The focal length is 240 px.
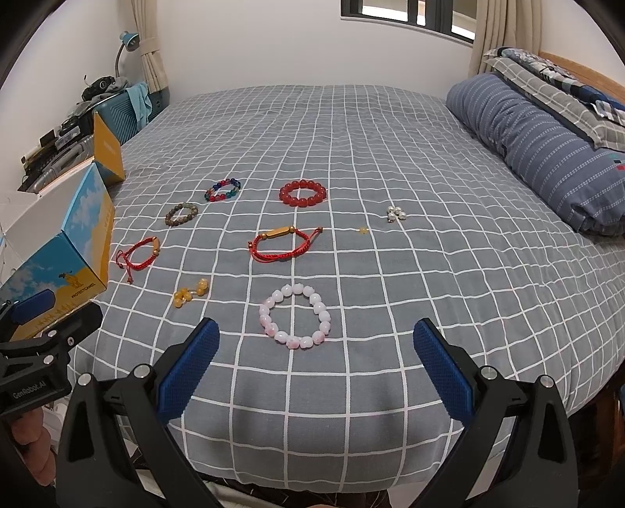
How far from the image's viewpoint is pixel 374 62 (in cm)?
87.0

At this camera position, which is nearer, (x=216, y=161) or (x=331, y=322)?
(x=331, y=322)

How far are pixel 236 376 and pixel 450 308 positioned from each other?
225 millimetres

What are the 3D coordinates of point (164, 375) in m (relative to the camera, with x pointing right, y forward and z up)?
(-0.052, 0.061, -0.040)

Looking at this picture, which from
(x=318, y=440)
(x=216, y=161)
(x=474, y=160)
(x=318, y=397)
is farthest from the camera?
(x=474, y=160)

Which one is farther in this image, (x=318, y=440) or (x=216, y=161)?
(x=216, y=161)

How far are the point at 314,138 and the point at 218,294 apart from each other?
1.641ft

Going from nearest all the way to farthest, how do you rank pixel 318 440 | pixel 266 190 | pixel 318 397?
pixel 318 440 → pixel 318 397 → pixel 266 190

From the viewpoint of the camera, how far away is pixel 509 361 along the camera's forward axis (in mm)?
181

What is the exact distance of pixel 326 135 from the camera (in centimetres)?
60.7

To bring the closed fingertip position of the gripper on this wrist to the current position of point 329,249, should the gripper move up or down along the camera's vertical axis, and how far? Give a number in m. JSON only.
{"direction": "up", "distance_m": 0.043}

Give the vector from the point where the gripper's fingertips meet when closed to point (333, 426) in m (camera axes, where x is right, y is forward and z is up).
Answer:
(0.011, 0.025, -0.098)

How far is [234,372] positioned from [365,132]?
68.1 centimetres

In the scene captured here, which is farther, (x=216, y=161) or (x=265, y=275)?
(x=216, y=161)

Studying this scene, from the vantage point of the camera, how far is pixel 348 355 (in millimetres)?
199

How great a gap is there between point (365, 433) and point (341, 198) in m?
0.314

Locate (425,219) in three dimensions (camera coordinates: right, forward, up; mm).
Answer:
(160, 333, 53)

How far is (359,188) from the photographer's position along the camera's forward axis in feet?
1.285

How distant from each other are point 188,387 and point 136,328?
207 millimetres

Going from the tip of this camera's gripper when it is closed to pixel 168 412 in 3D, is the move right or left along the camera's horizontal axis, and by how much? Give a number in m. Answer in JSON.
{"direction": "left", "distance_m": 0.049}

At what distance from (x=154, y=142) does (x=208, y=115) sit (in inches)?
10.71

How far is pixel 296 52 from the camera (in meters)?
0.853

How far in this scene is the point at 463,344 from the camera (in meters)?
0.198

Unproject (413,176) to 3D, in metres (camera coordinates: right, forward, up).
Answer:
(0.188, 0.436, 0.155)

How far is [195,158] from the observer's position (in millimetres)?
521

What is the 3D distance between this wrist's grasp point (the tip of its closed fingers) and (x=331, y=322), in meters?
0.100

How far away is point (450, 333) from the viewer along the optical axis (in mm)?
207
